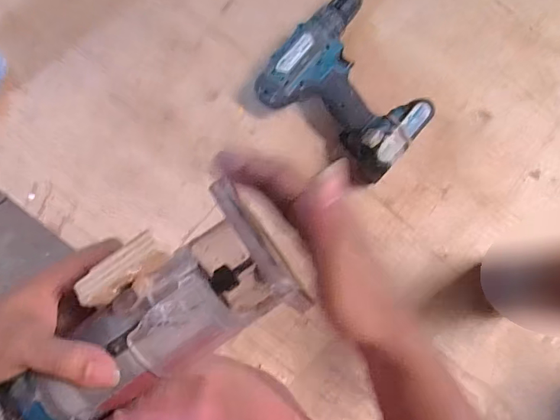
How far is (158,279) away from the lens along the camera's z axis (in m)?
0.27

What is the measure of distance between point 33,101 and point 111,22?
146mm

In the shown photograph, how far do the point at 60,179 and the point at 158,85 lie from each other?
17.6 cm

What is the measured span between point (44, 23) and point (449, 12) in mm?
562

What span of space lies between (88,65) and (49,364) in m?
0.44

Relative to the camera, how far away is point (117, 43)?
0.59 metres

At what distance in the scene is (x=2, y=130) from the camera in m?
0.56

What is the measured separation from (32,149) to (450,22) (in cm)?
60.7

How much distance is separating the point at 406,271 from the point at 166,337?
1.301 ft

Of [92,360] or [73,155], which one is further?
[73,155]

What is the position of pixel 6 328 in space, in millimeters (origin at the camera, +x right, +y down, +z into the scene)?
(-172, 74, 268)

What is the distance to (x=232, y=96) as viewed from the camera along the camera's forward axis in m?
0.59

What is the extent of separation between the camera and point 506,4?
0.68m

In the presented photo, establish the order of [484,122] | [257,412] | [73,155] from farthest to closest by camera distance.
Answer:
[484,122] > [73,155] > [257,412]

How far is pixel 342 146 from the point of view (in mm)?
589

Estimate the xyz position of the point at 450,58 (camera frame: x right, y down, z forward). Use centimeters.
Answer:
(24.3, -21.5, 64.4)

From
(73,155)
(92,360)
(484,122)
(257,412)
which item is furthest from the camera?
(484,122)

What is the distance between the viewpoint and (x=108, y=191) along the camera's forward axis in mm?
567

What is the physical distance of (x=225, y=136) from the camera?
1.941ft

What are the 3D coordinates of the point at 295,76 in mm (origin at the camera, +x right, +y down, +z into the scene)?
(20, -167, 564)

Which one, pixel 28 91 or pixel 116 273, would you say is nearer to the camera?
pixel 116 273

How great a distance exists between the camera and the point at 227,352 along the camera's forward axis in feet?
1.77

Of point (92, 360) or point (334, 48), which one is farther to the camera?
point (334, 48)
